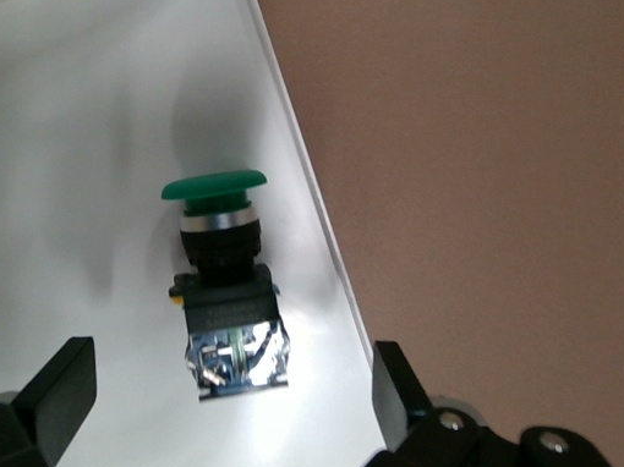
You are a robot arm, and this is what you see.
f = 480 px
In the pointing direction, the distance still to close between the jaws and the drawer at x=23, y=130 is 0.04 m.
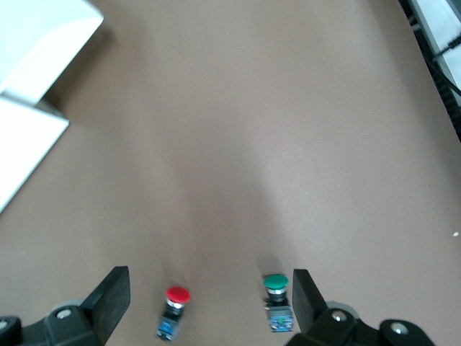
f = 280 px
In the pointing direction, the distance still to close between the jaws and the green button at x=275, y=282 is 0.25 m.
